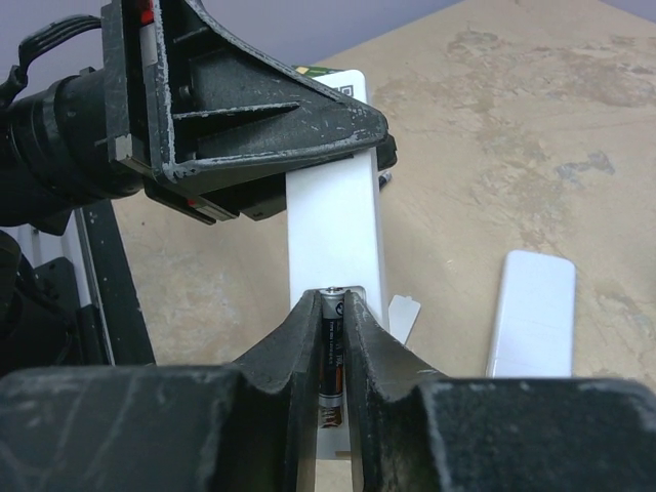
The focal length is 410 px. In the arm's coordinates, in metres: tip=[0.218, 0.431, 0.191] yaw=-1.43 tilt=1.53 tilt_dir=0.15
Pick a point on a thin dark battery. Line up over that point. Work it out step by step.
Thin dark battery: at (331, 376)
Where the gripper would land: (332, 300)
Gap right in the image ≈ -0.002 m
Gap up in the image ≈ -0.025 m
Image right, in the arm's axes = (cos(yaw), sin(yaw)) = (cos(-1.43), sin(-1.43)) = (0.140, -0.990)
Image up, in the arm's axes = (-sin(yaw), cos(yaw)) = (0.990, 0.140)
Move = gap right × image right + gap up × image up = -0.002 × (0.140, -0.990) + (-0.025) × (0.990, 0.140) = (-0.025, -0.002) m
Goal = tip + move = (0.218, 0.431) + (-0.025, -0.002) = (0.193, 0.429) m
Distance to move = √((-0.025)² + (-0.002)²) = 0.025 m
Lined up already (within 0.02 m)? 0.025 ≥ 0.02, so no
